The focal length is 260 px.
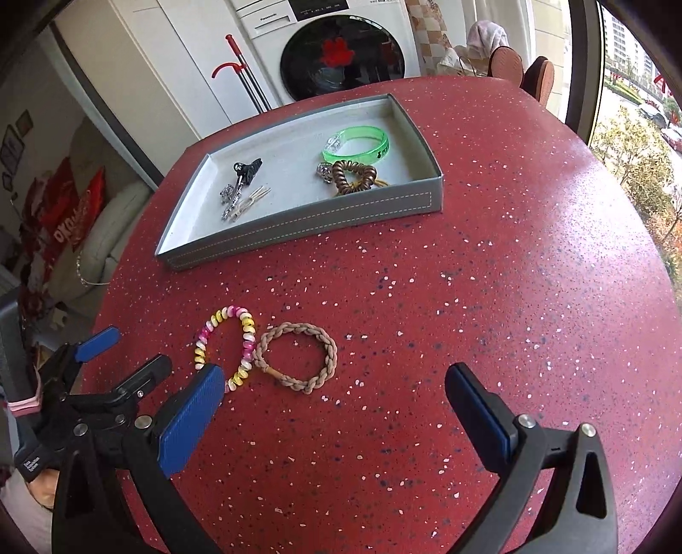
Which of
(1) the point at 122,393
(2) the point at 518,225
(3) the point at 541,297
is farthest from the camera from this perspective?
(2) the point at 518,225

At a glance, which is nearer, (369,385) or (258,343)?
(369,385)

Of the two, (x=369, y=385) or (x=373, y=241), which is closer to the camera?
(x=369, y=385)

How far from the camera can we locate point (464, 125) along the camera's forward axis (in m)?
0.252

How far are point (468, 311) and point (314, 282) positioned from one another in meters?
0.114

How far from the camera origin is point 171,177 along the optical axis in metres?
0.443

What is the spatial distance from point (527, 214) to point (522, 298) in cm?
8.4

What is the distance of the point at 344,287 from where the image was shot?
0.627 ft

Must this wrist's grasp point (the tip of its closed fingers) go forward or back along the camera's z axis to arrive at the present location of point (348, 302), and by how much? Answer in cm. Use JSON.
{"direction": "forward", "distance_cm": 5.5}

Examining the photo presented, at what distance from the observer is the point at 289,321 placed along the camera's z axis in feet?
0.625

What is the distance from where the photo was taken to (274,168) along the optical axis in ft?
0.971

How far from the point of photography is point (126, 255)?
0.352 m

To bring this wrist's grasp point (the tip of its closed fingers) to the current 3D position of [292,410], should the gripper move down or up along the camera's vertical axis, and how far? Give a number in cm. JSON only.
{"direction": "down", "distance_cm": 4.2}

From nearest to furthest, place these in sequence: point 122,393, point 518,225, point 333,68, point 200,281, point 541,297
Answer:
1. point 122,393
2. point 541,297
3. point 518,225
4. point 200,281
5. point 333,68

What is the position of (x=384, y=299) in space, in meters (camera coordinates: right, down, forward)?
(0.035, 0.006, 0.177)

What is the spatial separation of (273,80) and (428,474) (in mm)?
1220

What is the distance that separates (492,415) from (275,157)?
0.352 meters

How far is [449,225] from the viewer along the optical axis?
19.0 centimetres

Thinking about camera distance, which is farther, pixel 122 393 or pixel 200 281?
pixel 200 281

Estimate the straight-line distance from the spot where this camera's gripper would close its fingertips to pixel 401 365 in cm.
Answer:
4.8

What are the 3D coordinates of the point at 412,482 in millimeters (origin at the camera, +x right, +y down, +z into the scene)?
(45, 110, 116)

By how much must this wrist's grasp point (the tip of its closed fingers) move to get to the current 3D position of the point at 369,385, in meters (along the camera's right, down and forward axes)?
(0.021, 0.021, 0.024)

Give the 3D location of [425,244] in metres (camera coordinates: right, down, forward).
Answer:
(0.069, -0.035, 0.189)

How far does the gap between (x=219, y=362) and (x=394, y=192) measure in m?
0.188

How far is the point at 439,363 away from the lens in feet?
0.480

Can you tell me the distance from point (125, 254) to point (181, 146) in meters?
0.661

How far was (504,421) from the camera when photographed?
0.062 metres
